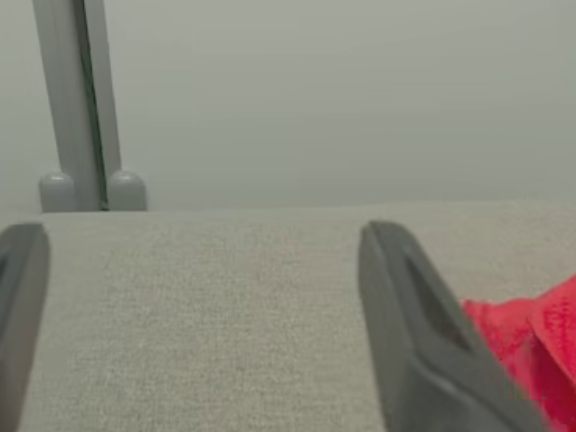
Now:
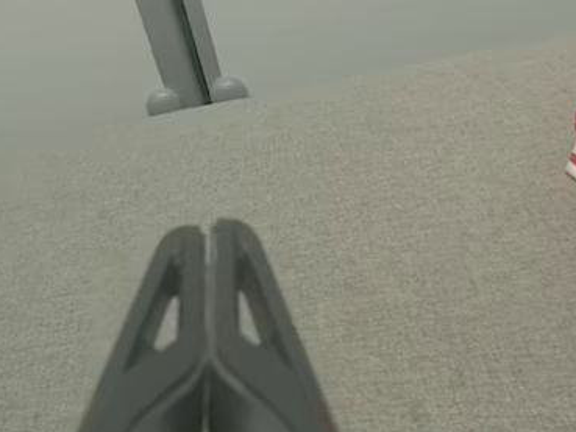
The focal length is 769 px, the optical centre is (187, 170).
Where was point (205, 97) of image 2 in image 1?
[101, 190]
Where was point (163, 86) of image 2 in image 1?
[59, 169]
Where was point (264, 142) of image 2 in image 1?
[148, 273]
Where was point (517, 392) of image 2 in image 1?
out of view
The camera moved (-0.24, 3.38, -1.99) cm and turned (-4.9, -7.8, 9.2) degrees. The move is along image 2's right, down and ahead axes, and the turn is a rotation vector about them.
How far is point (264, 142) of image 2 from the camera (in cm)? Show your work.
Match in image 1: (148, 273)
Lens distortion: small
Without the rotation = (148, 273) rotated by (4.9, 7.8, -9.2) degrees = (264, 204)
Parallax in y = 204 - 142 = 62 px
Pixels from centre = 204 - 170 = 34 px
Depth = (focal length * move down - pixels from centre * move ahead) / parallax = (769 * 3.38 - 34 * (-1.99)) / 62 = (2599.22 - (-67.66)) / 62 = 2666.88 / 62 = 43.0 cm
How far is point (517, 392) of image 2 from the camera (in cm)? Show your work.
Match in image 1: out of view, so can't triangulate
Depth by eye ≈ 24.4 cm
